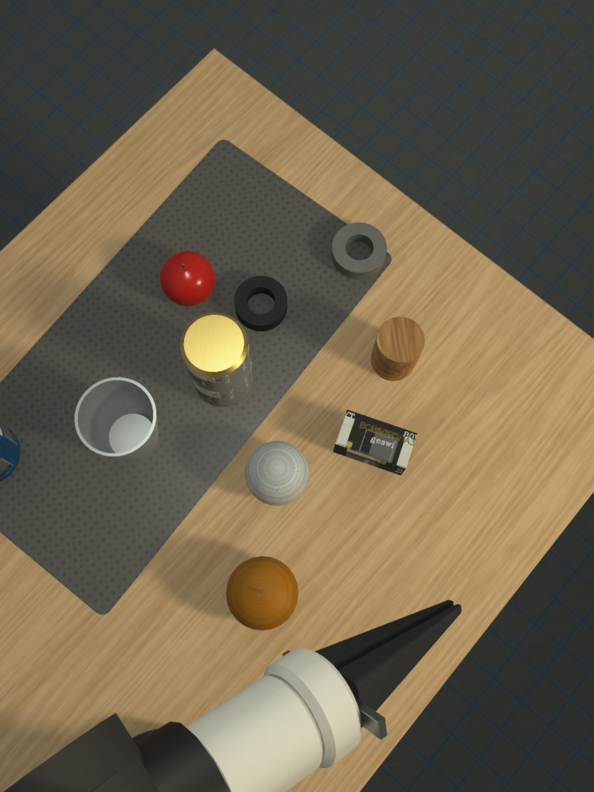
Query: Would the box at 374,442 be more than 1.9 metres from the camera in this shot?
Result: nope
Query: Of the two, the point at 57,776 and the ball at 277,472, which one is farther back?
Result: the ball at 277,472
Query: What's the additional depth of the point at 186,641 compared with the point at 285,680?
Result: roughly 0.347 metres
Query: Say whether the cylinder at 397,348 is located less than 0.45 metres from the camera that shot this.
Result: nope
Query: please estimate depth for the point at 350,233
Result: roughly 0.956 metres
